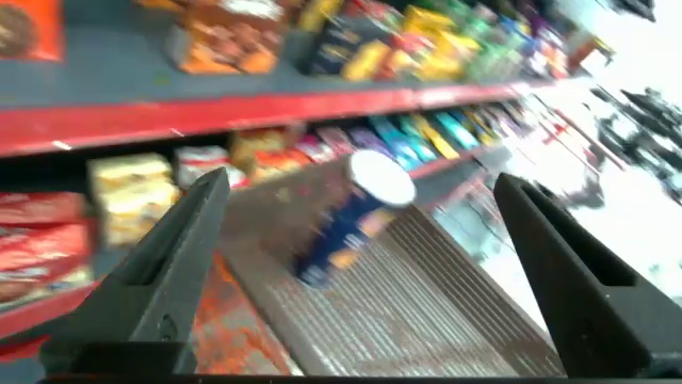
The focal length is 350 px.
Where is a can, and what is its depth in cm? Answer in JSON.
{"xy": [385, 190], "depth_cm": 36.9}
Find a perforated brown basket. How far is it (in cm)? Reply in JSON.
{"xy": [410, 316], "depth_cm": 54.1}
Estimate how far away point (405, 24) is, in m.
0.721
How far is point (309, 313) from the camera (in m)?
0.462
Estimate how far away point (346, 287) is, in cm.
51.5
